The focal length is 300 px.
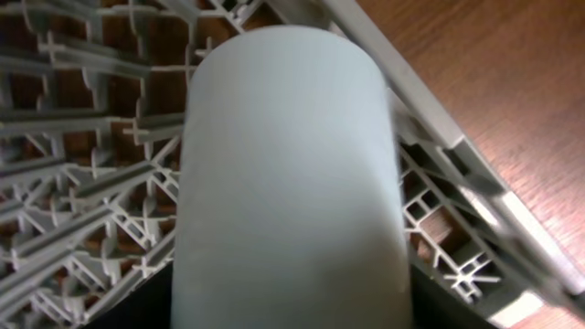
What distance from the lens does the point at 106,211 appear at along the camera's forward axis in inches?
9.30

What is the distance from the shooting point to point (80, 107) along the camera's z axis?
0.23 meters

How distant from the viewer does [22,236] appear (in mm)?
245

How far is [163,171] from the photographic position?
22.6 cm

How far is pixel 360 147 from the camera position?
0.256 ft

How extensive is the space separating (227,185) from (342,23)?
0.298ft

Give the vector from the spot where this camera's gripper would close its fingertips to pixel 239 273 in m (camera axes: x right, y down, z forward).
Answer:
(-0.011, -0.011, -0.030)

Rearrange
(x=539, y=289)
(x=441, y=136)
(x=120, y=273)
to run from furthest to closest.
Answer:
1. (x=120, y=273)
2. (x=539, y=289)
3. (x=441, y=136)

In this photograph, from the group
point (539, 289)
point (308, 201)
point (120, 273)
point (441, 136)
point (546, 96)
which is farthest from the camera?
point (120, 273)

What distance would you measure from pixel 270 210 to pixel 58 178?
0.24 metres

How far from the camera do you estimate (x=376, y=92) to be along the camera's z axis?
0.09 metres

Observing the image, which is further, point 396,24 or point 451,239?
point 451,239

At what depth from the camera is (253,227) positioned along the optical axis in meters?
0.07

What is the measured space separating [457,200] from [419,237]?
4.4cm

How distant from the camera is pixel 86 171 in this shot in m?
0.23

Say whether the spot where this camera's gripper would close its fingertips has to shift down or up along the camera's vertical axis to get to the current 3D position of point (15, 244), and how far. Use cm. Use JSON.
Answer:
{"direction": "down", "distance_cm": 3.2}

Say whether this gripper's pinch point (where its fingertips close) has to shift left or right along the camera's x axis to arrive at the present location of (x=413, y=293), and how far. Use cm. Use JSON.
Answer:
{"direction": "right", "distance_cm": 3.6}

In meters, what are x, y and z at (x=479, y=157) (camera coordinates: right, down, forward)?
(0.084, -0.003, 0.130)

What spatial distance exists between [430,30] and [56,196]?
0.31 meters

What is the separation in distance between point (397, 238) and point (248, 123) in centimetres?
5.0

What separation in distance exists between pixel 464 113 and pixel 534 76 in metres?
0.05

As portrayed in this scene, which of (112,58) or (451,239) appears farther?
(451,239)

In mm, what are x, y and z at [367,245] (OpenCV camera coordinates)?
(19, 20, 71)

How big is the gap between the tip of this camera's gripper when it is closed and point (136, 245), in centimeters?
20.1

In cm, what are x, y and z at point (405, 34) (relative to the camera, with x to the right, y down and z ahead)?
(8.1, -9.1, 20.7)

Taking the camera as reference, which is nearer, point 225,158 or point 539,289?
point 225,158

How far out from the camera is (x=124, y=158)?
0.23m
